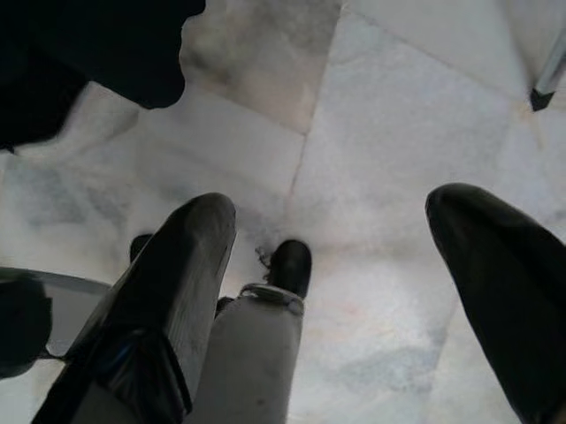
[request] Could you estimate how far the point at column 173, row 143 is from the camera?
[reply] 24.1 inches
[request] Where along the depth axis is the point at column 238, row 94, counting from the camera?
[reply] 23.9 inches
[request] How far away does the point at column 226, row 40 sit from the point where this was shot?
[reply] 23.9 inches
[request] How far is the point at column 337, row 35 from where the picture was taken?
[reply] 23.5 inches
